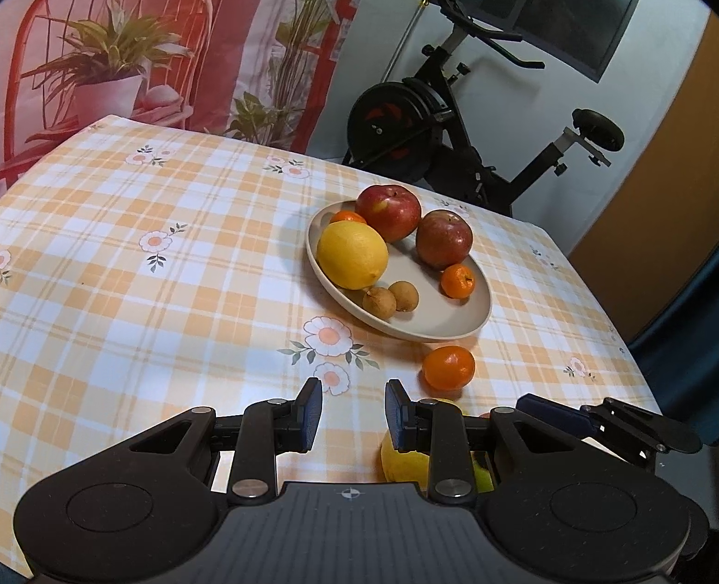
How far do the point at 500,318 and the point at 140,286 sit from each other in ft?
1.17

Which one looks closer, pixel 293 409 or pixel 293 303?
pixel 293 409

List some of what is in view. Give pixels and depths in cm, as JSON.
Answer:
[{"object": "beige round plate", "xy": [470, 323], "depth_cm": 31.5}, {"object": "big yellow lemon", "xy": [353, 255], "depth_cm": 27.1}]

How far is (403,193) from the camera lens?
35.1cm

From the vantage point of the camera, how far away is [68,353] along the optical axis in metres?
0.17

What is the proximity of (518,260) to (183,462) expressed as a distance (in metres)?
0.52

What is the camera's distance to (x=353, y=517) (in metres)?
0.05

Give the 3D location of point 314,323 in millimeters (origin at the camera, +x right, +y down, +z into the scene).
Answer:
(-35, 25, 270)

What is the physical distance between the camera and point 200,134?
448mm

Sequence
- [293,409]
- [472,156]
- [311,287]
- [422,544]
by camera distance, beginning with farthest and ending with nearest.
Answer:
[472,156], [311,287], [293,409], [422,544]

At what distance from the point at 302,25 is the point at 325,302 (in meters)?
0.80

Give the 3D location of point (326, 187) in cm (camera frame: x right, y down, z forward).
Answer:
(-4.3, -13.7, 43.6)

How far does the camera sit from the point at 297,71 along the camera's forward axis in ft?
2.61

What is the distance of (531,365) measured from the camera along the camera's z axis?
1.071 feet

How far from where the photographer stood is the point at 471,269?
0.37 m

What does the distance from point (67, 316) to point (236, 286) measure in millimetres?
142

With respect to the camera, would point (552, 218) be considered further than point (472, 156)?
Yes

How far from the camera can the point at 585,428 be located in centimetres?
16.9
